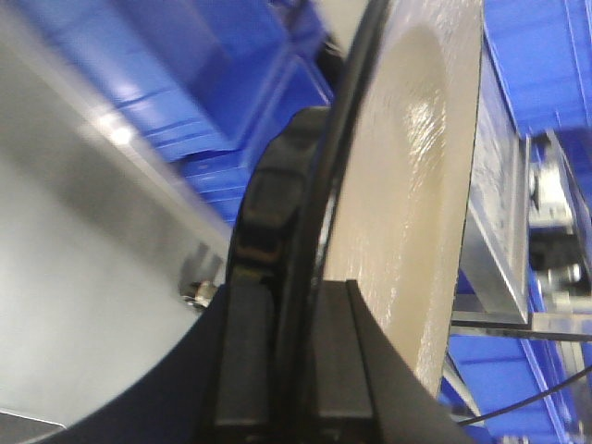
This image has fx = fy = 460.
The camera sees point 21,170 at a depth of 104.8 cm.
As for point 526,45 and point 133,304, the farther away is point 133,304.
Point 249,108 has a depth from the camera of 78.6 cm.
